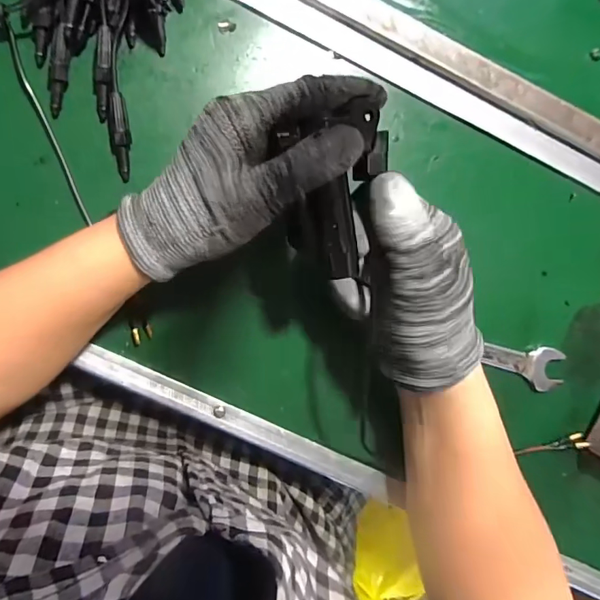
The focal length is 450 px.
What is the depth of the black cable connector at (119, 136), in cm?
29.0
